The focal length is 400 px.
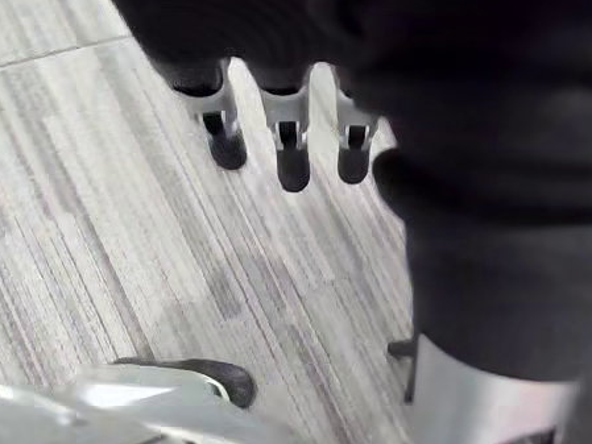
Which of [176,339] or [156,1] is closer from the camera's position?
[156,1]

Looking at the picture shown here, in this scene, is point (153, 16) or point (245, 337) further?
point (245, 337)

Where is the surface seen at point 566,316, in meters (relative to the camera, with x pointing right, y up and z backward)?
(0.045, -0.016, -0.061)

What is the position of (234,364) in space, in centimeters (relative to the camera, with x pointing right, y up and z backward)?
(-8.2, -19.3, -54.8)

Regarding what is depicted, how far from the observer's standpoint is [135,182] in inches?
22.04

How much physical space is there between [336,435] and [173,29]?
1.935 ft

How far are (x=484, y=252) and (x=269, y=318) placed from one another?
0.524 metres

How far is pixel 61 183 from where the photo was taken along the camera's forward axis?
54.7 cm

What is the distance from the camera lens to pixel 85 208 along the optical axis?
1.797ft

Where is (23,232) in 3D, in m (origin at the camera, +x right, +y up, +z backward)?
(-0.332, -0.014, -0.532)

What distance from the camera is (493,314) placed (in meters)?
0.066

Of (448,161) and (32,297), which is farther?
(32,297)

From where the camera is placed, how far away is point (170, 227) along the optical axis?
0.559 meters

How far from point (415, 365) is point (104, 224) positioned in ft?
1.757

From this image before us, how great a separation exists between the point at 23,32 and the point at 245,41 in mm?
618

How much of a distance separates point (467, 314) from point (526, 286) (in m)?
0.012

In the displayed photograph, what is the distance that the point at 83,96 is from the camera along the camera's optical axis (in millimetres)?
558

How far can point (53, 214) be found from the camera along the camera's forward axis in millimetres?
541

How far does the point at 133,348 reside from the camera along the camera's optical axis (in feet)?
1.739

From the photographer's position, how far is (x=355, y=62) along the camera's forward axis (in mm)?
68

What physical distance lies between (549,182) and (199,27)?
0.069 meters
